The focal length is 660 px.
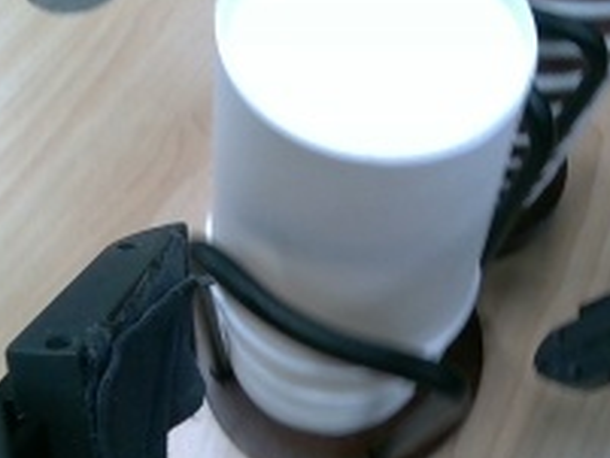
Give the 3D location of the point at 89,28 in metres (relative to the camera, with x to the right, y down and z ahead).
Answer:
(-0.103, -0.097, 0.330)

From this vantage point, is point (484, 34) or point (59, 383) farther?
point (484, 34)

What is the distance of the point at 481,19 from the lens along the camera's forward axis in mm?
132

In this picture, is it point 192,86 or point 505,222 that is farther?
point 192,86

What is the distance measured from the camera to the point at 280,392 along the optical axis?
20.3 cm

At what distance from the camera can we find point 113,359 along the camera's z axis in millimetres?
74

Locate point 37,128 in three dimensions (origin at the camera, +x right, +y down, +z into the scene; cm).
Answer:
(-11.7, -4.4, 30.2)

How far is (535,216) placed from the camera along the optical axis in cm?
27.2

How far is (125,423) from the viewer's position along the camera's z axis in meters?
0.077

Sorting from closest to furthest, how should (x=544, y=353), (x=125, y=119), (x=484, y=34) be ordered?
(x=484, y=34), (x=544, y=353), (x=125, y=119)

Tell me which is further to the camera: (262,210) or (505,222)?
(505,222)

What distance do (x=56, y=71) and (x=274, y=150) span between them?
9.11 inches

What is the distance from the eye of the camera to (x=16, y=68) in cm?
31.8

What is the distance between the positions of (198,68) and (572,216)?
186 mm

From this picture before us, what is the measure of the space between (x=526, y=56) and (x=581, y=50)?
5.6 cm

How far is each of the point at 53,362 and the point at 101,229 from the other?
218 mm

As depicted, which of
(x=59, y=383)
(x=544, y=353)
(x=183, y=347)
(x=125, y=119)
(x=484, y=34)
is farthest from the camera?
(x=125, y=119)

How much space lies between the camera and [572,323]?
0.187m

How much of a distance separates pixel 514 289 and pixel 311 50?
177 mm

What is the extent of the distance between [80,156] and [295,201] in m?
0.195

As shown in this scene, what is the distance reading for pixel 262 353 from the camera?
0.613ft

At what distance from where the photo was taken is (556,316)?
264 millimetres

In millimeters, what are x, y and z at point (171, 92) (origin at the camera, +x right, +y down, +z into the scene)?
(-61, -63, 313)
